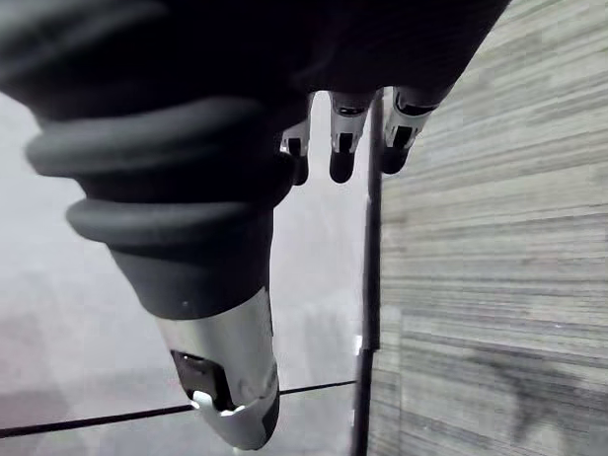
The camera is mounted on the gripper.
Q1. depth of the surface at 262,289
Use cm. A rough figure will do. Digits only.
A1. 7

Q2. Which of the surface at 18,93 or the surface at 384,291 is the shorter distance from the camera?
A2. surface at 18,93

Q3. How distant is the surface at 262,289 from the surface at 18,93 in cm? A rough figure will do. Digits only.
A3. 5

Q4. The surface at 523,350 closer than the surface at 413,81? Answer yes or no.
A4. no

Q5. Need depth of the surface at 607,253 from the camera. Use cm. A rough figure will do. Digits only.
A5. 49

Q6. In this image, is the surface at 416,168 over 50 cm away from the camera? Answer yes or no.
A6. yes

